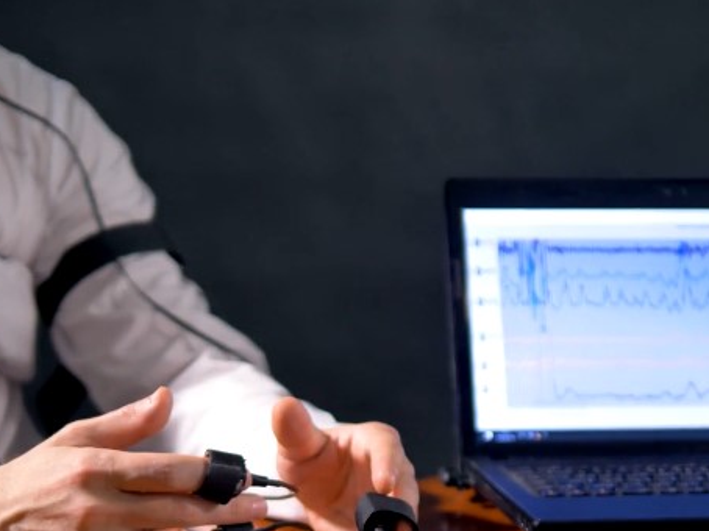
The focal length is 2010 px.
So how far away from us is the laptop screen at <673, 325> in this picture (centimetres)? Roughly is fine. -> Looks like 166 cm.
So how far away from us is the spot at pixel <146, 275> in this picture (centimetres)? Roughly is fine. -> Looks like 177 cm.
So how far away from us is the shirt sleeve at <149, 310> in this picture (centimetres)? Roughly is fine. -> Looks like 176 cm.
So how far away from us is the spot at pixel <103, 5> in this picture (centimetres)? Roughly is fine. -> Looks like 192 cm.
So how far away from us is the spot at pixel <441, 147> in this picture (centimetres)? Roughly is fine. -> Looks like 203 cm.
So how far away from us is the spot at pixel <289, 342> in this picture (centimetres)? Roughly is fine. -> Looks like 201 cm.
